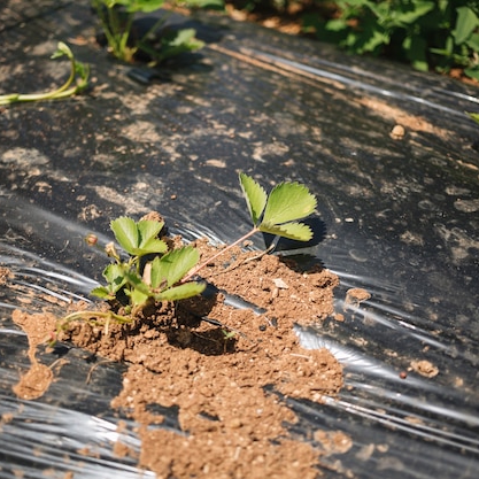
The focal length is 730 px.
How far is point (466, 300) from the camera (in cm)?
46.7
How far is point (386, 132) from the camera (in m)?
0.60
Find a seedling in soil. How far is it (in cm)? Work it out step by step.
Position in the image: (185, 259)
Endpoints: (59, 323), (311, 194)
Size in pixels = √((311 - 59)² + (323 - 194)²) = 283 px
Physical size ≈ 18.0 cm
Distance from the camera = focal length × physical size / size in pixels = 730 × 18.0 / 283 = 46.4 cm
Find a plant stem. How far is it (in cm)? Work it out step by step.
Position in the image: (217, 254)
Endpoints: (179, 282), (257, 229)
Size in pixels = √((257 - 179)² + (282 - 229)²) = 94 px
Physical size ≈ 6.2 cm
Distance from the camera = focal length × physical size / size in pixels = 730 × 6.2 / 94 = 48.1 cm
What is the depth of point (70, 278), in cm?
49.0
